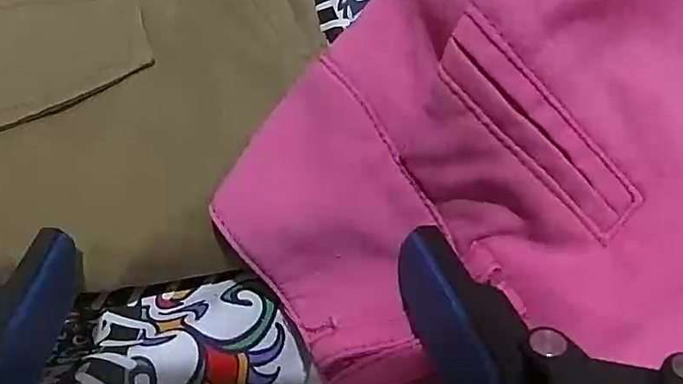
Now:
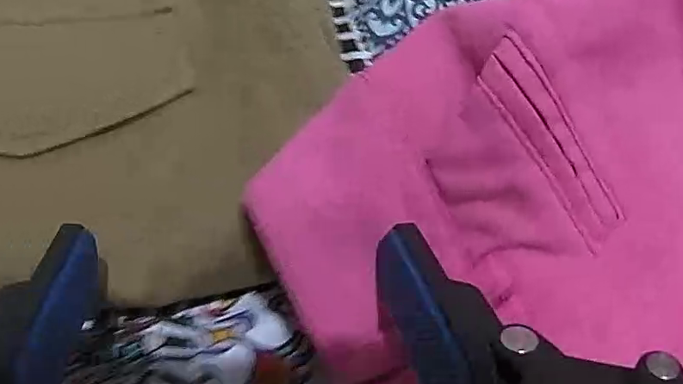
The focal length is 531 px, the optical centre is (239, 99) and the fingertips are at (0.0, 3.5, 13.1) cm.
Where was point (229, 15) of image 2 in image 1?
out of view
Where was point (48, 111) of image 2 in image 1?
[3, 92]
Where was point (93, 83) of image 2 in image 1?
[49, 62]
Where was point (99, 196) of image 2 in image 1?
[49, 176]
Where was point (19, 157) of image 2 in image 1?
out of view
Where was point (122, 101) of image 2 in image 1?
[78, 79]
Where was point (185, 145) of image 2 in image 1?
[141, 121]
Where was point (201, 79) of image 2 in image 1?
[159, 53]
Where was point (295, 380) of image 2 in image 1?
[257, 380]
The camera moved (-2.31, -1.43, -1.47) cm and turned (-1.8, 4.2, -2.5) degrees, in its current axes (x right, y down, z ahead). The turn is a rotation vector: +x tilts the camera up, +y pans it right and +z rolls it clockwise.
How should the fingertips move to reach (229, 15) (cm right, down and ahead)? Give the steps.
Same point in image 1: out of view, so can't triangulate
Depth by eye ≈ 18.9 cm
Right of the camera = (x − centre x) × depth / focal length = (229 − 239) × 18.9 / 531 = -0.4 cm
Down from the camera = (y − centre y) × depth / focal length = (15 − 99) × 18.9 / 531 = -3.0 cm
Offset = (right, down, depth) − fingertips = (-0.4, -3.0, 18.9) − (0.0, 3.5, 13.1) = (-0.4, -6.5, 5.8) cm
Would the fingertips close on that exact spot? no
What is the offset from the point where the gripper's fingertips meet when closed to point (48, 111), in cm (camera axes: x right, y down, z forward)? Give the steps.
Same point in image 1: (3, 92)
Lens distortion: too large to triangulate
Depth by eye ≈ 15.9 cm
Right of the camera ≈ -6.0 cm
Down from the camera ≈ 0.4 cm
Offset = (right, down, depth) − fingertips = (-6.0, 0.4, 15.9) − (0.0, 3.5, 13.1) = (-6.0, -3.1, 2.8) cm
Would the fingertips close on that exact spot? no
